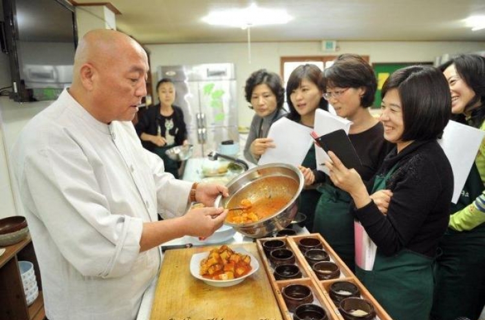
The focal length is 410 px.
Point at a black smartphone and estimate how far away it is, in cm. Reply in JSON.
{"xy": [339, 147], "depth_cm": 123.2}
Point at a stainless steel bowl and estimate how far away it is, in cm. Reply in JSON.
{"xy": [264, 189], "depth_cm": 140.0}
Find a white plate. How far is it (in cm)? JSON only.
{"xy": [220, 282], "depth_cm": 114.9}
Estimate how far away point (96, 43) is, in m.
1.042
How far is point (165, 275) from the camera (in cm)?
122.8
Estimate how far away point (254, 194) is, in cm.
139.9
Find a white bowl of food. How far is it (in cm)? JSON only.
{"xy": [222, 273], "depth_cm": 118.7}
